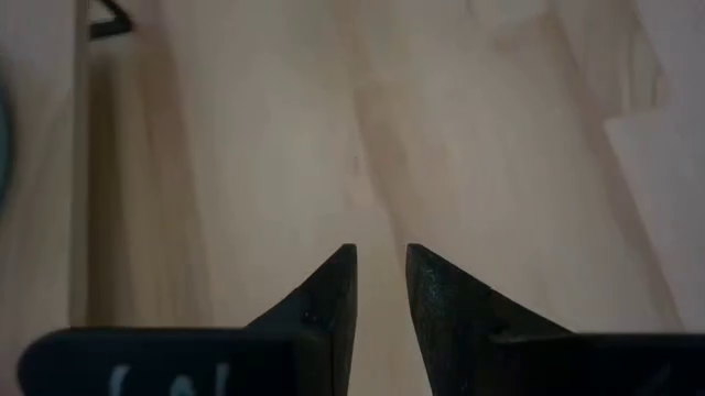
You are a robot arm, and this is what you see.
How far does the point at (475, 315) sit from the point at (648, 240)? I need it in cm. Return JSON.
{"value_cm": 18.8}
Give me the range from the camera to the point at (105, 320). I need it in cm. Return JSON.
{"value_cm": 19.4}
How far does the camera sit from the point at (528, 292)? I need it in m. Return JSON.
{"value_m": 0.189}
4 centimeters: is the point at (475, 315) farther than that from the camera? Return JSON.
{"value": true}
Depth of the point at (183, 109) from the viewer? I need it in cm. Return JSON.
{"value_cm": 21.1}
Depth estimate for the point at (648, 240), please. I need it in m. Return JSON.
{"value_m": 0.192}
